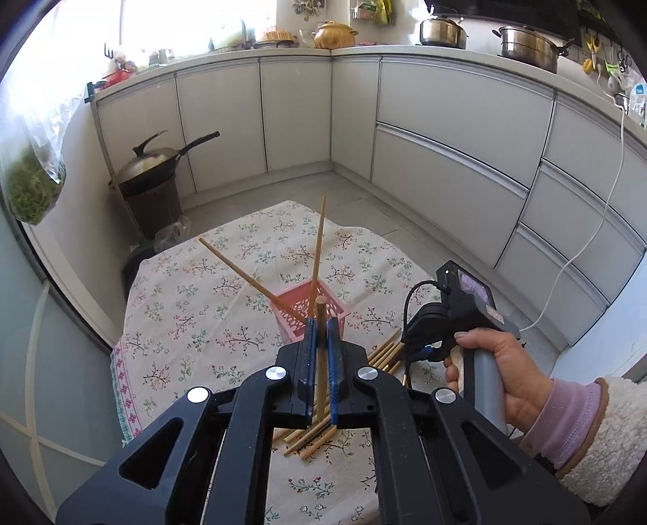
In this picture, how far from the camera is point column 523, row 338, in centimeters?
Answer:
62.5 cm
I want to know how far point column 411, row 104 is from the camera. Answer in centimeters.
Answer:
78.5 cm
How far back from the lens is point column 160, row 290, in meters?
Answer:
0.438 m
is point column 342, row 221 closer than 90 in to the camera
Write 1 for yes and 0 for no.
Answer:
1
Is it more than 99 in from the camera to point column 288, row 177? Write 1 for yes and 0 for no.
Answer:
0
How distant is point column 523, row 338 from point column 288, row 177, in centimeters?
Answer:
142.3 cm
